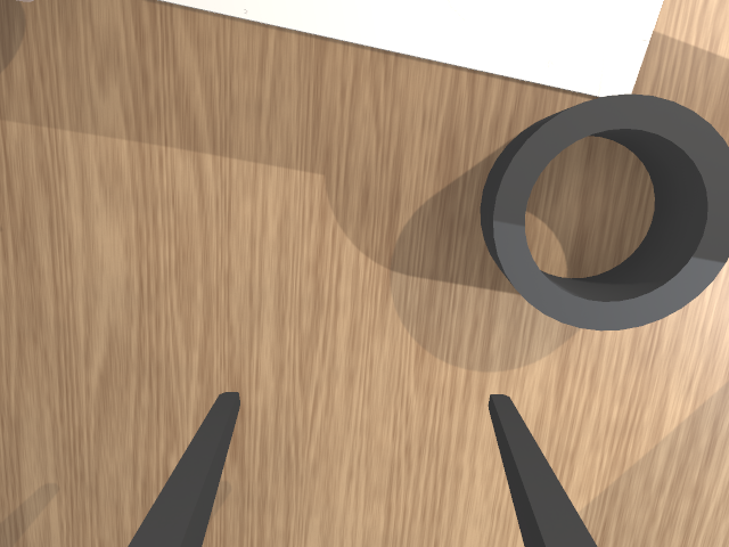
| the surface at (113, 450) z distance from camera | 0.326 m. |
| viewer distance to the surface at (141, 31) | 0.264 m. |
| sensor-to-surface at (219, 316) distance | 0.296 m. |
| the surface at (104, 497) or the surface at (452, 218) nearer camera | The surface at (452, 218). |
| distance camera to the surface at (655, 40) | 0.237 m. |
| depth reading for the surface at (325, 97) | 0.261 m. |
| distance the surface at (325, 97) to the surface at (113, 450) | 0.271 m. |
